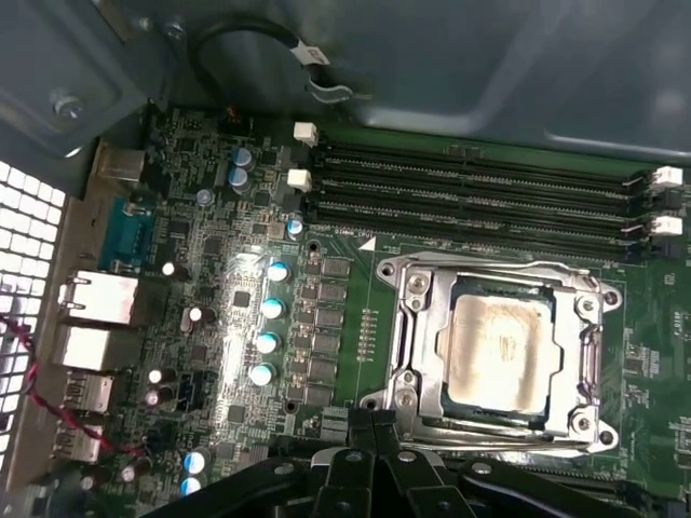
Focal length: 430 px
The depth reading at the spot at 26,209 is 132 mm.
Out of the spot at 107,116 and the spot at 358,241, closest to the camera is the spot at 107,116.
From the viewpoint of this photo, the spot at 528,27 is 125 mm away.
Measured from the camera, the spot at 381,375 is 174 mm away.
